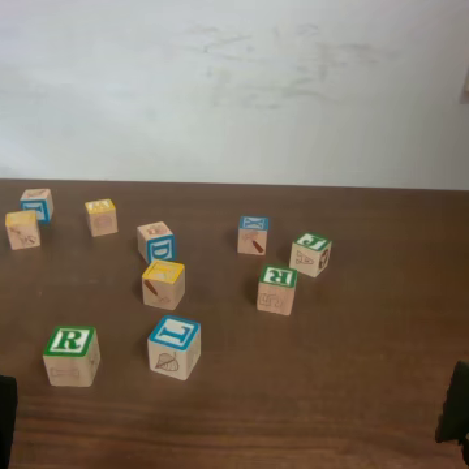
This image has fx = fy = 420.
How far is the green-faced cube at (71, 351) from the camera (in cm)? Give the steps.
Actual span ≈ 4.3 cm
Edge pixels: (71, 326), (71, 386)
Span in pixels = 386 - 326 = 60 px
Distance from the camera = focal length · actual span / span in pixels = 420 · 4.3 / 60 = 30.1 cm
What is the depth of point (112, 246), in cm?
48.2
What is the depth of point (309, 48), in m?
0.551
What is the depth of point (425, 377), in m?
0.326
